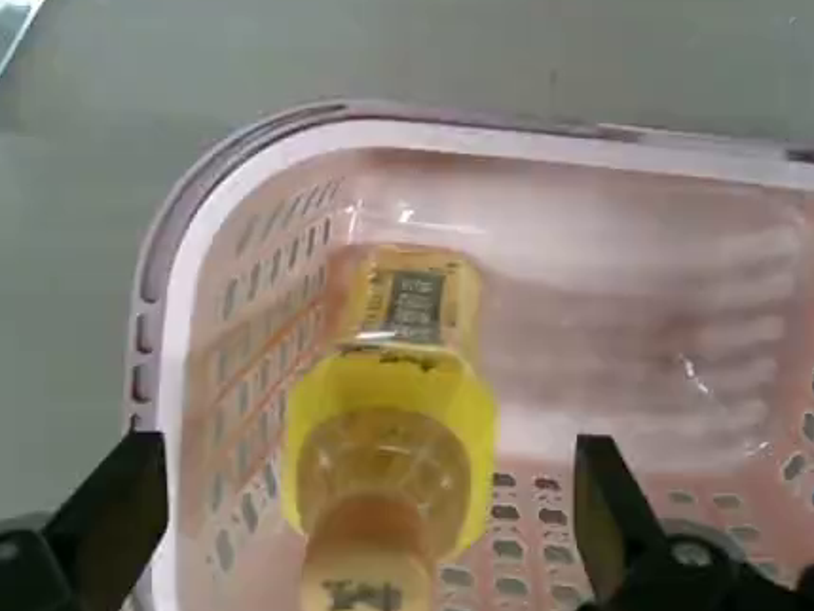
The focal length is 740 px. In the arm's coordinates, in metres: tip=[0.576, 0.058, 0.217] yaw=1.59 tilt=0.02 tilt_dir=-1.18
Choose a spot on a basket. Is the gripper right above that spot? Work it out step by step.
Basket: at (786, 333)
Spot straight below the gripper: (392, 357)
Gap right in the image: about 0.182 m
Gap up in the image: about -0.038 m, ignoring height (the point only appears above the landing spot because of the viewpoint)
Image right, in the arm's axes = (cos(yaw), sin(yaw)) = (cos(1.59), sin(1.59)) = (-0.019, 1.000)
Image up, in the arm's axes = (-sin(yaw), cos(yaw)) = (-1.000, -0.019)
Move = gap right * image right + gap up * image up = 0.182 * (-0.019, 1.000) + (-0.038) * (-1.000, -0.019) = (0.035, 0.183) m
New position = tip + move = (0.576, 0.058) + (0.035, 0.183) = (0.611, 0.241) m
Distance to move = sqrt(0.035^2 + 0.183^2) = 0.186 m
Lined up (within 0.02 m)? 0.186 >= 0.02, so no
